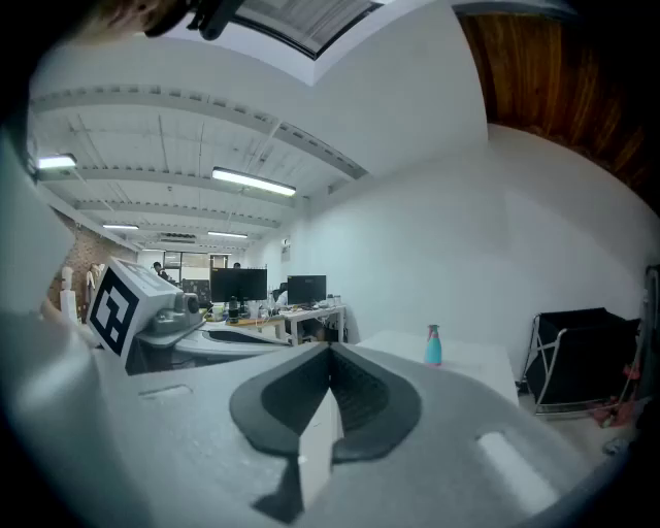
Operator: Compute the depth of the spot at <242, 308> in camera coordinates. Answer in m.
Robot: 1.380 m
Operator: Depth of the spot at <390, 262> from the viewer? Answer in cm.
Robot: 172.0 cm
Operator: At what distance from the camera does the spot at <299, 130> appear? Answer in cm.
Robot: 141.1 cm
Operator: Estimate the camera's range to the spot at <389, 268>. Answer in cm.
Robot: 172.9 cm
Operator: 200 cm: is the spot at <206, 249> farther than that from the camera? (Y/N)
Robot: Y
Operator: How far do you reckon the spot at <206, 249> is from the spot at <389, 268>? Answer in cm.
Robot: 508.4 cm
